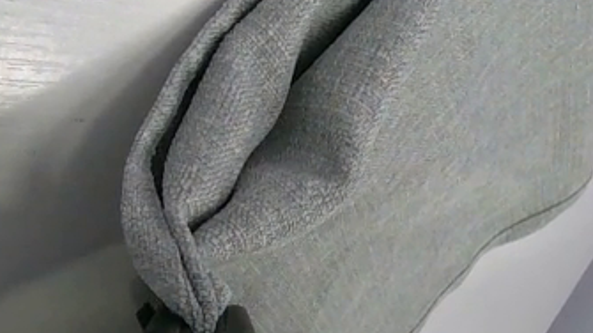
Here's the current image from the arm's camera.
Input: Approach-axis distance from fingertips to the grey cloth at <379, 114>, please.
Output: 0.045 m
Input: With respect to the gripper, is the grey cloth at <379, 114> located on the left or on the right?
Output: Right
